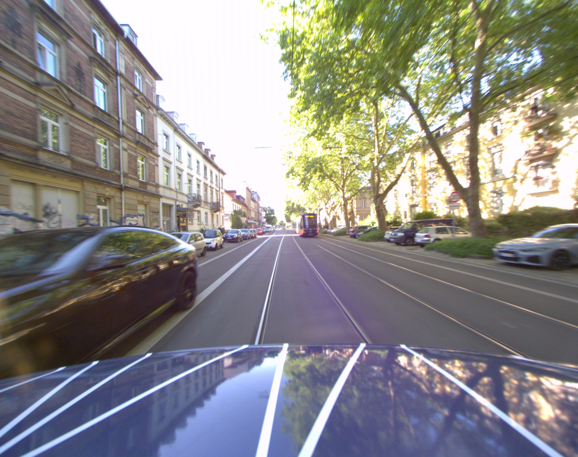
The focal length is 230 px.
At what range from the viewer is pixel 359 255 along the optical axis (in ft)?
40.8

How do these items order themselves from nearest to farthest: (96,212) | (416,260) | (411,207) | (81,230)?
(416,260), (81,230), (96,212), (411,207)

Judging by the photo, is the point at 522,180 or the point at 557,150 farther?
the point at 522,180

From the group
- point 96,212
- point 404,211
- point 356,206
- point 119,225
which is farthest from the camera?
point 356,206

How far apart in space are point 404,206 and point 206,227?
107ft

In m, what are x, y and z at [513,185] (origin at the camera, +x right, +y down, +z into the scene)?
(20.35, -3.88, 20.88)

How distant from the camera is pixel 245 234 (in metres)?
30.6

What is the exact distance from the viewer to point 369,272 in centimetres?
807

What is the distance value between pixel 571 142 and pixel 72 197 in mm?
32792

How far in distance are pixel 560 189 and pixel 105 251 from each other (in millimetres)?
27513

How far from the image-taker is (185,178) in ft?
87.0

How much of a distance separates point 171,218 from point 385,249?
65.8ft

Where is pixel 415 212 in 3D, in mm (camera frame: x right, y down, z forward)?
(19619, -2429, 35665)

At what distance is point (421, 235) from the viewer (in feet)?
49.8

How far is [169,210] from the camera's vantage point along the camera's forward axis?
2267 cm

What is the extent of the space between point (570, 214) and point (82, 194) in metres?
28.6

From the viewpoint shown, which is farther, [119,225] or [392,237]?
[392,237]

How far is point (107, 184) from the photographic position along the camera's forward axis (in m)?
14.0

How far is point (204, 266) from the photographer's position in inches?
421

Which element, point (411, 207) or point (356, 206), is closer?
point (411, 207)

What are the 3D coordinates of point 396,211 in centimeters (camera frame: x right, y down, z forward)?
(1995, -318, 4240)

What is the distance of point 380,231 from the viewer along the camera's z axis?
77.5 feet

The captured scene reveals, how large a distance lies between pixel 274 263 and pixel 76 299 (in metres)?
8.57
